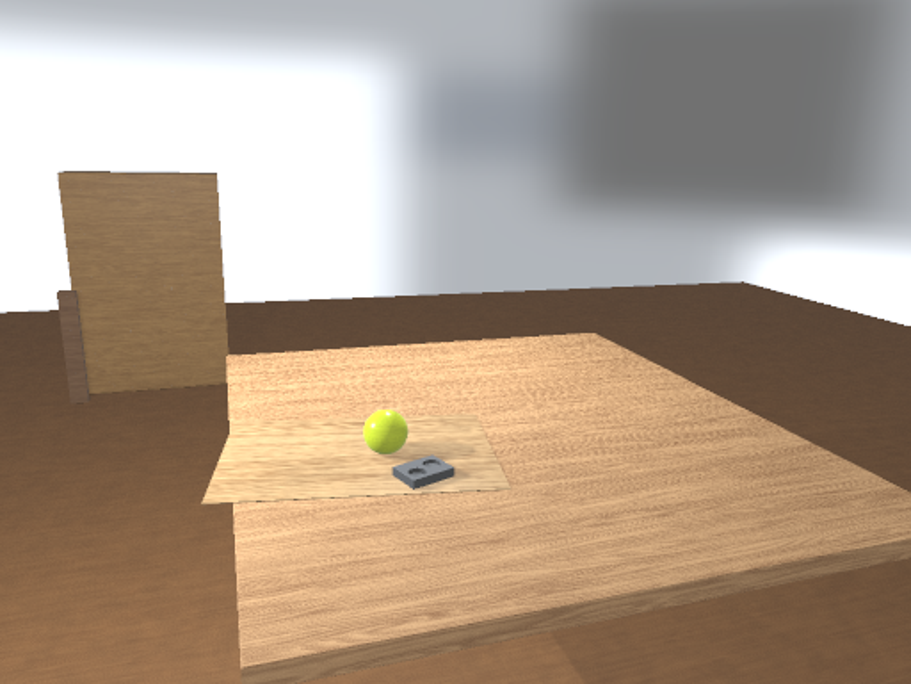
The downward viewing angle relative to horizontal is 15°.
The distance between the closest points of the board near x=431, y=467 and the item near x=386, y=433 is 4.0cm.
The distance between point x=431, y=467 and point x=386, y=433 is 8.6cm.
